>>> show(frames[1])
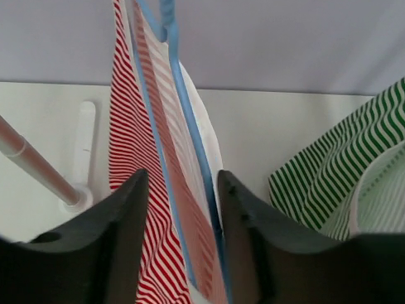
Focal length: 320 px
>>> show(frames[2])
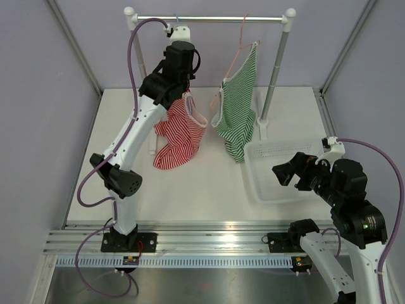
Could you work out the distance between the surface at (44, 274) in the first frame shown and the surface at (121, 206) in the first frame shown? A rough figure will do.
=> About 5 cm apart.
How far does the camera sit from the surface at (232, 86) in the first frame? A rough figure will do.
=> It's roughly 62 cm from the lens.
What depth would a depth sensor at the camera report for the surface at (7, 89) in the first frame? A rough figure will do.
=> Depth: 60 cm.
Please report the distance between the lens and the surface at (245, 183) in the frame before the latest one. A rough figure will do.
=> Depth: 56 cm.
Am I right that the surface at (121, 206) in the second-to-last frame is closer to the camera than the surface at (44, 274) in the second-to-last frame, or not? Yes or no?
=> no
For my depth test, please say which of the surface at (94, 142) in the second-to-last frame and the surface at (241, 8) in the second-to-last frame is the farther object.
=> The surface at (94, 142) in the second-to-last frame.
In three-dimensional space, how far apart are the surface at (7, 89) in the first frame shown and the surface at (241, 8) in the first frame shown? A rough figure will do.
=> My estimate is 47 cm.
